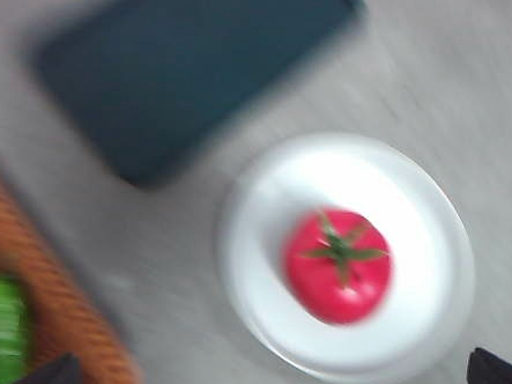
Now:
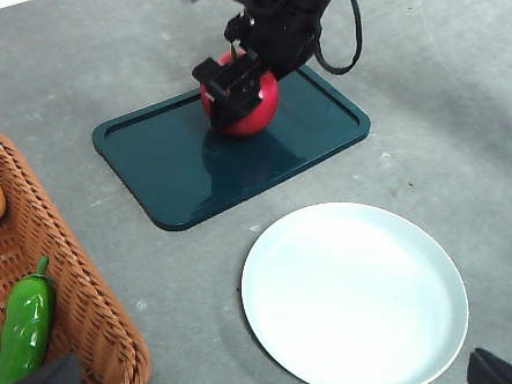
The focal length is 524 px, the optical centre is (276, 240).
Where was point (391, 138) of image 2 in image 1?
[394, 30]
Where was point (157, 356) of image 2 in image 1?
[147, 343]
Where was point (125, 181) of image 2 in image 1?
[81, 127]
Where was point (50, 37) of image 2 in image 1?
out of view
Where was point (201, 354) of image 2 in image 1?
[192, 336]
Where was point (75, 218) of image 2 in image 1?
[33, 181]
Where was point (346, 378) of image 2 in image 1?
[342, 351]
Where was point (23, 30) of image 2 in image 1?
out of view
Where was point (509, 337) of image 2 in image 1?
out of view
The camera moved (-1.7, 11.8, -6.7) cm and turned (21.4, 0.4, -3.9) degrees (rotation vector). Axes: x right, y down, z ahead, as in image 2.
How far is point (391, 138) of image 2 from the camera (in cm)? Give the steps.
Match in image 1: (394, 30)
Lens distortion: small
With the camera's turn undone = (394, 30) rotated by (-21.4, -0.4, 3.9) degrees = (389, 244)
Parallax in y = 244 − 138 = 106 px
Pixels from centre = 244 − 240 = 4 px
Depth = (focal length × move down − pixels from centre × move ahead) ÷ parallax = (524 × 11.8 − 4 × (-6.7)) ÷ 106 = (6183.2 − (-26.8)) ÷ 106 = 6210 ÷ 106 = 58.6 cm
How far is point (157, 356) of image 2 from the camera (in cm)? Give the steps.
Match in image 1: (147, 343)
Lens distortion: small
With the camera's turn undone = (147, 343) rotated by (-21.4, -0.4, 3.9) degrees = (107, 563)
Parallax in y = 563 − 356 = 207 px
Pixels from centre = 563 − 240 = 323 px
Depth = (focal length × move down − pixels from centre × move ahead) ÷ parallax = (524 × 11.8 − 323 × (-6.7)) ÷ 207 = (6183.2 − (-2164.1)) ÷ 207 = 8347.3 ÷ 207 = 40.3 cm
